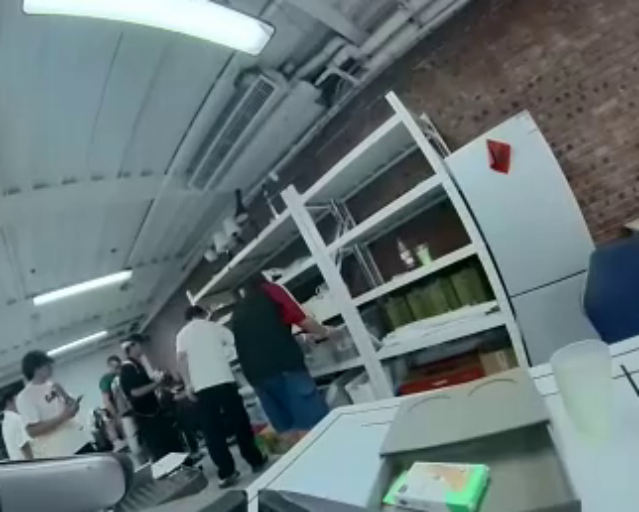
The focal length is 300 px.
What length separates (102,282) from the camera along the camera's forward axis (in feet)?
9.442

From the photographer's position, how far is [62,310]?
343.9 cm

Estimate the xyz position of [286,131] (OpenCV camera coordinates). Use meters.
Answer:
(-0.256, -1.095, 2.665)

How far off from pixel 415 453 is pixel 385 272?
7.607ft

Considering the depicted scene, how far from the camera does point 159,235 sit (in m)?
3.519

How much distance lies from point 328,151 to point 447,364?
2.058 metres

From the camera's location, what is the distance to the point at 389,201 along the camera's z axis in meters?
2.576

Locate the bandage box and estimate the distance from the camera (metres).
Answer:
(437, 487), 0.291 metres

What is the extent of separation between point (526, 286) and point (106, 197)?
3011 mm

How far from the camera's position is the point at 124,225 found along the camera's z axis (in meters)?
2.901

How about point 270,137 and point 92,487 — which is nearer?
point 92,487

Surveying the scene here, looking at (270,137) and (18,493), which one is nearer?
(18,493)

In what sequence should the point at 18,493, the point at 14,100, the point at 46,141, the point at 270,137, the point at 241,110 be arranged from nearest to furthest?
the point at 18,493, the point at 14,100, the point at 46,141, the point at 241,110, the point at 270,137

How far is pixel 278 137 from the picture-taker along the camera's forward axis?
2.682 meters

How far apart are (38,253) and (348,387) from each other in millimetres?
3258

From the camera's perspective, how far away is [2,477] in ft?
0.187

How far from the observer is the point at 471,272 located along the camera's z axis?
1.895 m

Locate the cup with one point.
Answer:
(584,387)

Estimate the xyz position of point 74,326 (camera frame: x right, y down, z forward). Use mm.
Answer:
(-4201, 1006, 3997)
